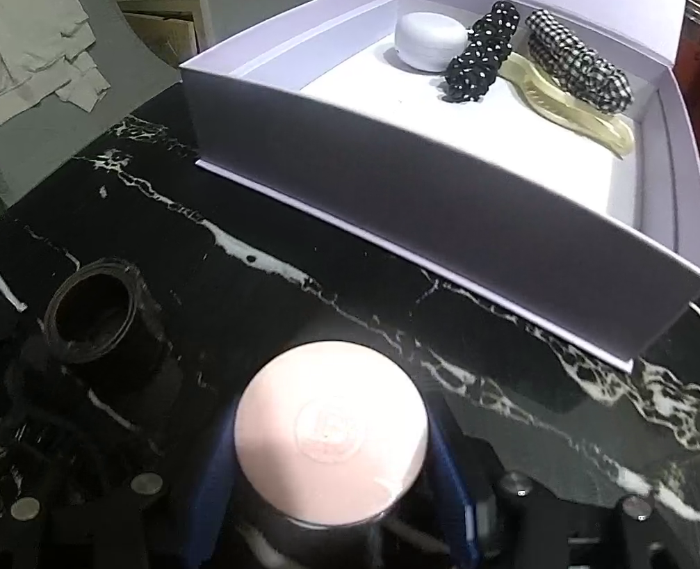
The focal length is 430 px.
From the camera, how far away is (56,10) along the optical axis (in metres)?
0.541

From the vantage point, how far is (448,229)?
15.0cm

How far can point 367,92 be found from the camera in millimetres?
245

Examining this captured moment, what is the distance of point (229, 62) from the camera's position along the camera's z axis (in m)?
0.181

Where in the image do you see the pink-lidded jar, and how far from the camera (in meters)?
(331,431), 0.098 meters

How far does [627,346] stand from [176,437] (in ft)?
0.543

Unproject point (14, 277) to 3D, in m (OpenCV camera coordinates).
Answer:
(-0.165, -0.004, 0.164)

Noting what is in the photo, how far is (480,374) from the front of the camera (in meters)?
0.144

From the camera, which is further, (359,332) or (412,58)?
(412,58)

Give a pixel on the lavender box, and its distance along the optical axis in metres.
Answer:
[403, 184], 0.146 metres

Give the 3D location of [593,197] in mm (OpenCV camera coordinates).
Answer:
(130, -46, 197)

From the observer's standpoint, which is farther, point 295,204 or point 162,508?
point 295,204

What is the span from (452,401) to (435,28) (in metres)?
0.231

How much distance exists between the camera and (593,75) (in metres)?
0.196

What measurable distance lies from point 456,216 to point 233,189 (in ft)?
0.354

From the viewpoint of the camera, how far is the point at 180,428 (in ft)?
0.423

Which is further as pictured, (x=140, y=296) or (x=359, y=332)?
(x=359, y=332)

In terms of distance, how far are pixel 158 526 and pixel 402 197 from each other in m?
0.128

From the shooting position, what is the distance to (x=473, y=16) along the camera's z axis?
26.8 cm
